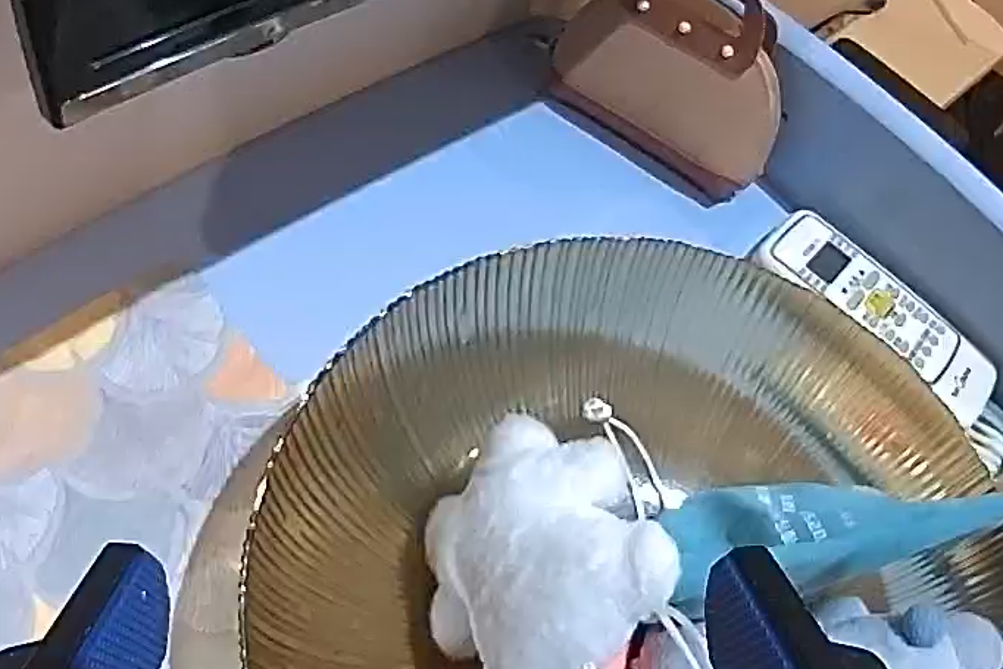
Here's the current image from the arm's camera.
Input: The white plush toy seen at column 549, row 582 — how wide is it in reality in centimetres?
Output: approx. 8.2 cm
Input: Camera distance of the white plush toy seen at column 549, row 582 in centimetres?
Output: approx. 24.5 cm
